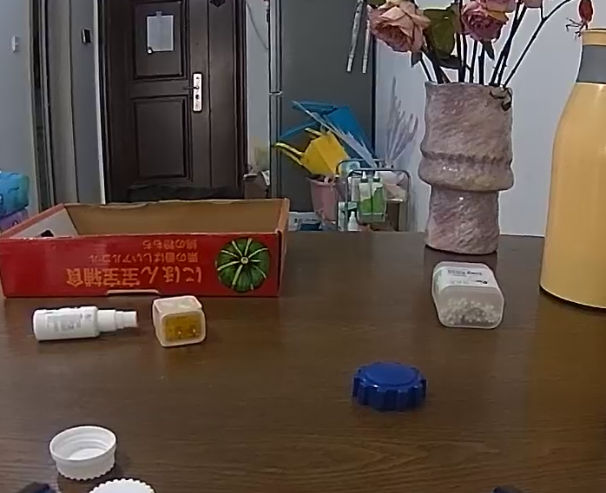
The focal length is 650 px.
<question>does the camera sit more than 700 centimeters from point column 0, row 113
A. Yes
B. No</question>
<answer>B</answer>
